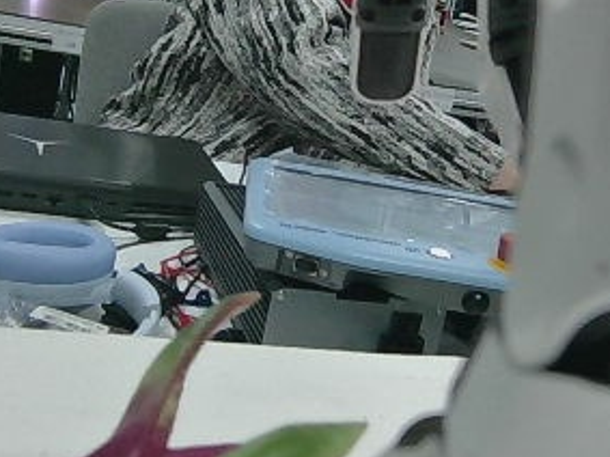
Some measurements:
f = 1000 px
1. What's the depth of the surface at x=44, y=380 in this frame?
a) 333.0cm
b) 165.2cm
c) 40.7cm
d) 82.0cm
c) 40.7cm
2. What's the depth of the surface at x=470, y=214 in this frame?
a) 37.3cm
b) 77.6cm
b) 77.6cm
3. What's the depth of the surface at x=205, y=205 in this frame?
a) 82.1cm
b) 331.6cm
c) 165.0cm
a) 82.1cm
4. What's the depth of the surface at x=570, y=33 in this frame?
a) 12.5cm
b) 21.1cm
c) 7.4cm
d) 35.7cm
c) 7.4cm
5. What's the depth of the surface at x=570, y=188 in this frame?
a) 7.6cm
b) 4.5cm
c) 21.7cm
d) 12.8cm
a) 7.6cm
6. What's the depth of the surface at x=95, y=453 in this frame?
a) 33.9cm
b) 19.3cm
b) 19.3cm
